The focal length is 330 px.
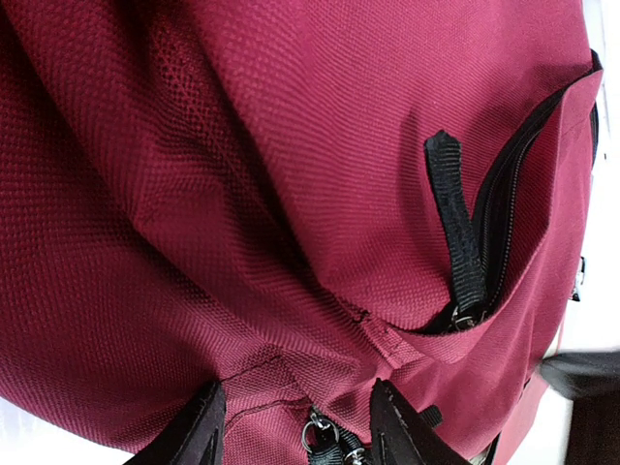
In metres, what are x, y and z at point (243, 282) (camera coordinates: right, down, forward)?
(-0.012, 0.011, 0.065)

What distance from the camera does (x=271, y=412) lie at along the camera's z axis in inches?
3.78

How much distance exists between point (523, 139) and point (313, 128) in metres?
0.096

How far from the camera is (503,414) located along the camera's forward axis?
0.520 feet

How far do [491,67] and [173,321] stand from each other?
0.134 m

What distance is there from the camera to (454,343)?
0.081 m

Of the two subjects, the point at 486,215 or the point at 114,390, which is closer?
the point at 114,390

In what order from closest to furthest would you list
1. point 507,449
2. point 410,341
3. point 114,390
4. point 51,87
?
1. point 51,87
2. point 114,390
3. point 410,341
4. point 507,449

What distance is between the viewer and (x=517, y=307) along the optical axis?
0.150 metres

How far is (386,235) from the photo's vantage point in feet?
0.272

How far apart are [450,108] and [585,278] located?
0.533 metres

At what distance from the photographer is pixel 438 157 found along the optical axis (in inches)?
3.15

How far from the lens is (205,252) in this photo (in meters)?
0.060

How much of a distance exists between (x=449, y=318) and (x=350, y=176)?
0.153ft

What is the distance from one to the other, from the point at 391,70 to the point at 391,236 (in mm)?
43

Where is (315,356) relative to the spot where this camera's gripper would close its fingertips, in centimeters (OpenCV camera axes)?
(0.3, -1.6, -0.9)

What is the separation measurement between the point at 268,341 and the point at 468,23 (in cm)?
11.6

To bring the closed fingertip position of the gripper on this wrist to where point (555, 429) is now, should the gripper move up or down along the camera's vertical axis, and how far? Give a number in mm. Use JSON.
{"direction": "down", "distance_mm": 428}

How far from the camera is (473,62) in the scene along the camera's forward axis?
0.094 m

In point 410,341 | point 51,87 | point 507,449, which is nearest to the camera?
point 51,87

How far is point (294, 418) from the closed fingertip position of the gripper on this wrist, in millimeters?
14

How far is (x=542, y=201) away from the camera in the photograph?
0.087 metres

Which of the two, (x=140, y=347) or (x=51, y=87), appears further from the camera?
(x=140, y=347)

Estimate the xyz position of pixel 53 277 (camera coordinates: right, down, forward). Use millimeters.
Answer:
(-47, 10, 50)

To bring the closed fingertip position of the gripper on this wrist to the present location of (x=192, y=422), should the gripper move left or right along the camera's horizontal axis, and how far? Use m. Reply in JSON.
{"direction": "left", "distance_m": 0.027}

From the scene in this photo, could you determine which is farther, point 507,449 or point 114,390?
point 507,449

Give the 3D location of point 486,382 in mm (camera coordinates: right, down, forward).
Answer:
(106, 89, 154)
